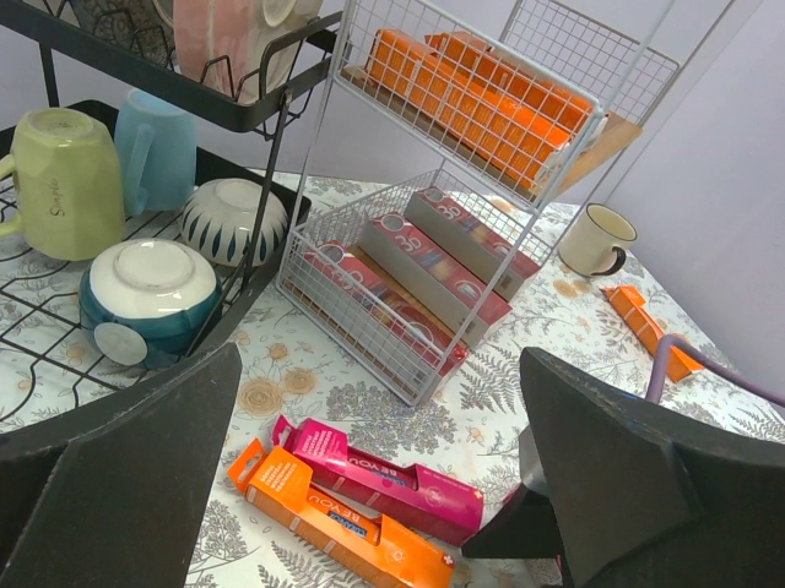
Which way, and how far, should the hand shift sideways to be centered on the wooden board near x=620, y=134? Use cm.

Should be 23.2cm to the right.

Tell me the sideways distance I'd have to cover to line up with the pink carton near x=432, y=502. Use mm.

40mm to the right, roughly.

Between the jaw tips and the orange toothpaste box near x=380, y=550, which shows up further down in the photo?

In the photo, the orange toothpaste box near x=380, y=550 appears further down.

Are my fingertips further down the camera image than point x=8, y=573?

No.

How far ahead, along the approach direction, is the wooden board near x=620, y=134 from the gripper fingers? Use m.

That'd be 0.344m.

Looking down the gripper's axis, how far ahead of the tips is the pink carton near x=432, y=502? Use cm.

Estimated 3.5cm.

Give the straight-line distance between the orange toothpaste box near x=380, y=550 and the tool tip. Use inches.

roughly 9.7in

